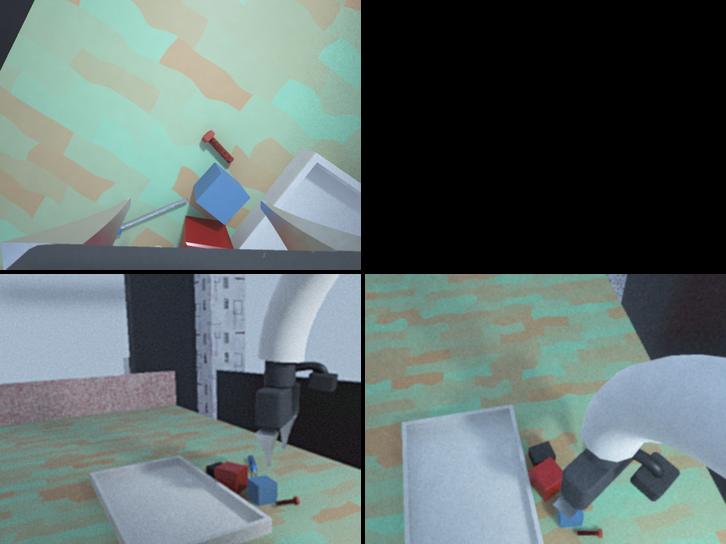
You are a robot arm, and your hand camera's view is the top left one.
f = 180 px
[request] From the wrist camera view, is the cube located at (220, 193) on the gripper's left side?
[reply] no
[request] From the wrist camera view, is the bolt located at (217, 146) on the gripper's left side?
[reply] no
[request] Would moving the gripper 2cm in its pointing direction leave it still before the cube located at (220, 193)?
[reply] yes
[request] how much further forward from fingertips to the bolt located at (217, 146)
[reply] That'd be 5.9cm.
